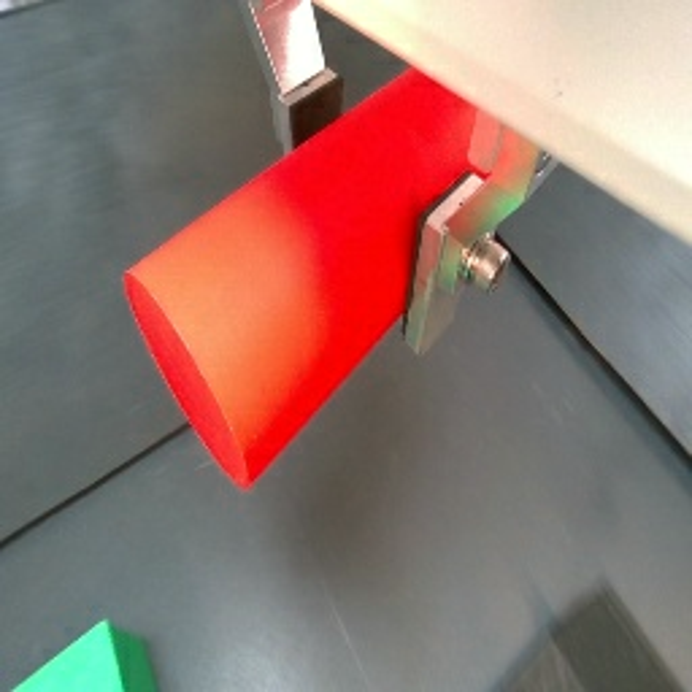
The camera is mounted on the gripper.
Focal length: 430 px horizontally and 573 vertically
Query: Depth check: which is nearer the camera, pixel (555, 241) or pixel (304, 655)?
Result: That would be pixel (304, 655).
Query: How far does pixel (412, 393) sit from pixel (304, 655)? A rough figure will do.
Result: They're about 15 cm apart.
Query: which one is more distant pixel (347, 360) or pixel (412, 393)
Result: Pixel (412, 393) sits farther back.
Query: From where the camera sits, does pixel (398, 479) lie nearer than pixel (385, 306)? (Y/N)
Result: N.
